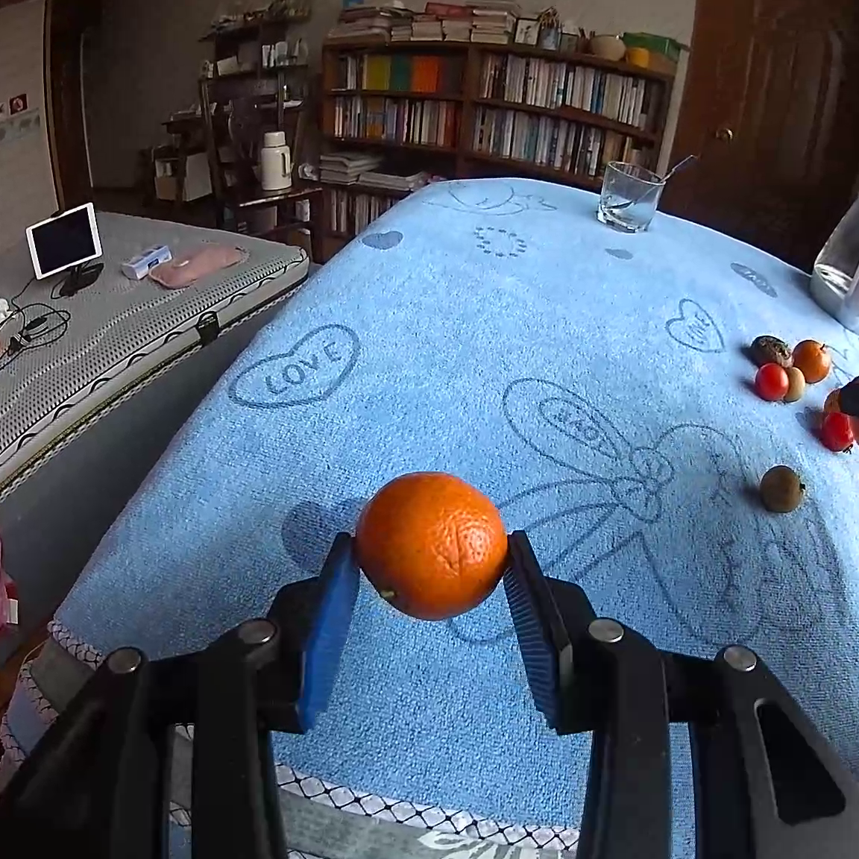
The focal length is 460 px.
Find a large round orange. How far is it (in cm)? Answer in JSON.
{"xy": [429, 535], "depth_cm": 10.2}
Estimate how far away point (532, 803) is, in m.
0.10
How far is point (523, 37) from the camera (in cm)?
132.2
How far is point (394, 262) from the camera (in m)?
0.33
